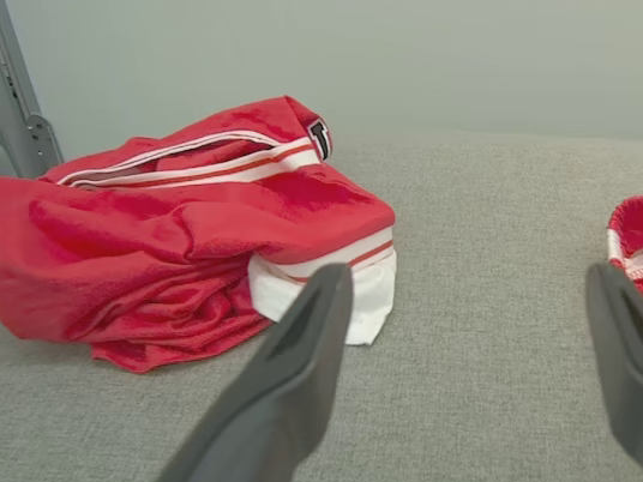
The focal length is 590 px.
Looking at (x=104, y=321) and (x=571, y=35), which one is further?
(x=571, y=35)

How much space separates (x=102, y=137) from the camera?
98.0 cm

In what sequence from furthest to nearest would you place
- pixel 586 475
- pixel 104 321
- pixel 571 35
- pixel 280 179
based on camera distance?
1. pixel 571 35
2. pixel 280 179
3. pixel 104 321
4. pixel 586 475

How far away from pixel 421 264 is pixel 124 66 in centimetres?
70.9

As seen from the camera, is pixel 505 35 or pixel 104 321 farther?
pixel 505 35

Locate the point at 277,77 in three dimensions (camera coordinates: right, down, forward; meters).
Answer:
(-0.057, -0.231, 0.859)

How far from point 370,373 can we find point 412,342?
0.091 feet

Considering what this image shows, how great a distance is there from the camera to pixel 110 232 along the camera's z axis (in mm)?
309

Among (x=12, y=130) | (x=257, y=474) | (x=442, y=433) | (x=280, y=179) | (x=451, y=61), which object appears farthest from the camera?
(x=12, y=130)

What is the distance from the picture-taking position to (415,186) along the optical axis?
42.0cm

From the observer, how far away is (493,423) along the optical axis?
0.802 feet

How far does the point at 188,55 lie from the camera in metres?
0.875

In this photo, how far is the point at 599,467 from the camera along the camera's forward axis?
0.723ft

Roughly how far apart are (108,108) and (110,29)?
121 millimetres

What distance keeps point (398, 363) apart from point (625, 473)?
0.111m

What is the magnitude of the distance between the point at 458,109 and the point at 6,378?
655 millimetres

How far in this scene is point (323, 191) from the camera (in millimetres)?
335

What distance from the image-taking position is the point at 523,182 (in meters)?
0.412

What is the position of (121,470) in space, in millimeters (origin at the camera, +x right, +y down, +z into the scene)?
(-80, 94, 259)

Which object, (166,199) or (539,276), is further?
(166,199)

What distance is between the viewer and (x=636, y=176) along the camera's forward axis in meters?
0.408

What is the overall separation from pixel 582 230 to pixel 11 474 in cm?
31.8

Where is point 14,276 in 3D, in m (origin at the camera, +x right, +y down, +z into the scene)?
(-0.131, 0.016, 0.287)
